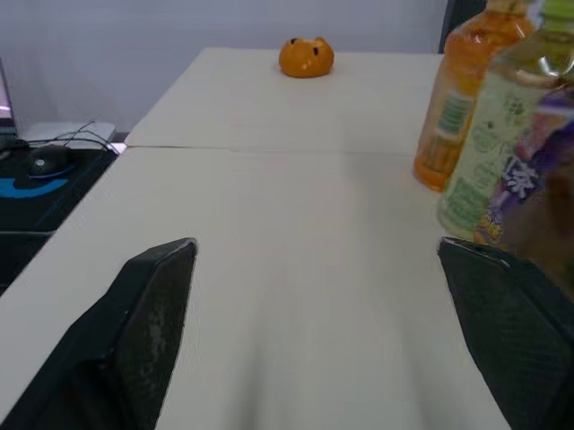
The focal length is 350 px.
**Question:** I need to know which is nearer the camera, point (465,308) or point (142,320).
**Answer:** point (142,320)

**Question:** Point (542,25) is how far from the camera in inches? Digits only.
**Answer:** 7.4

**Question:** Please tell me the depth of point (232,340) as seen from the camera. [inches] Digits only.
**Answer:** 7.6

